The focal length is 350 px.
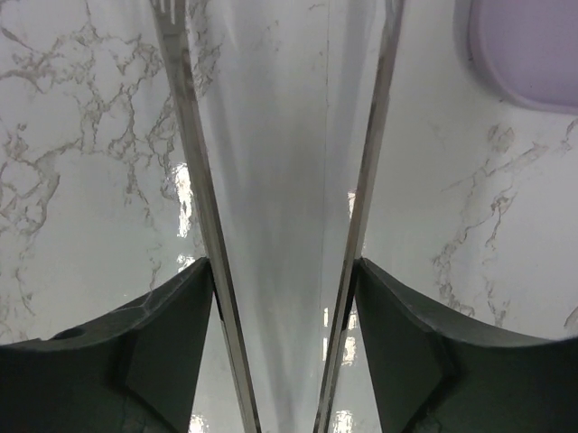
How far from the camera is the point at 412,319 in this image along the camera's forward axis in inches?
3.30

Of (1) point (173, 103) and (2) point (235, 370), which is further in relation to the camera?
(2) point (235, 370)

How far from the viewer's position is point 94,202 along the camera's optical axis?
0.164 meters

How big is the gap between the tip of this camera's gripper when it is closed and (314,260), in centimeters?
2.5

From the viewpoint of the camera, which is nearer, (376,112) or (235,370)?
(376,112)

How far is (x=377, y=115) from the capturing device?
158 millimetres

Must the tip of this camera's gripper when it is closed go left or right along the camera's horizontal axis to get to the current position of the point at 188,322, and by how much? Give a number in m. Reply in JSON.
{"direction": "left", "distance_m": 0.030}

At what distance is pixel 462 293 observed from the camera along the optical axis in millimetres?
173

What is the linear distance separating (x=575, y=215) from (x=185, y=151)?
0.612ft

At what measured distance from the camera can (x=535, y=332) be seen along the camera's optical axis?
0.177 meters

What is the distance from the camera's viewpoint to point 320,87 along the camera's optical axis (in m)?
0.156

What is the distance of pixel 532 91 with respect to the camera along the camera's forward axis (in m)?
0.155

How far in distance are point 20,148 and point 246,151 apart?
0.339ft

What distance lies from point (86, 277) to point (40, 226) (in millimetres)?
32

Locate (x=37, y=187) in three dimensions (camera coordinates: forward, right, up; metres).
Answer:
(0.163, -0.116, 0.014)

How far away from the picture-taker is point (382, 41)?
153 mm

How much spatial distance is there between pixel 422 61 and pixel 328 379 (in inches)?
6.24

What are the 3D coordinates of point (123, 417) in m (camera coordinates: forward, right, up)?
(0.070, -0.033, -0.040)

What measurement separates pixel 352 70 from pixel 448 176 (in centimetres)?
6.5

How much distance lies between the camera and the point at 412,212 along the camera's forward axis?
0.544 ft

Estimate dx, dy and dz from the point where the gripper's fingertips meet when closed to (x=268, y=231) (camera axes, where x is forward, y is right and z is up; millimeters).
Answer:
(18, -7, 14)

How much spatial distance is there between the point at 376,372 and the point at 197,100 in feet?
0.430

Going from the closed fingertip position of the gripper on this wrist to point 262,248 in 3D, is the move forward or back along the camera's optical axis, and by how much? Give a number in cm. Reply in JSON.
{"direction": "forward", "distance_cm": 1.9}

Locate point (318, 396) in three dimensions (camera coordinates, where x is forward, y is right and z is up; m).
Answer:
(0.181, 0.016, -0.093)
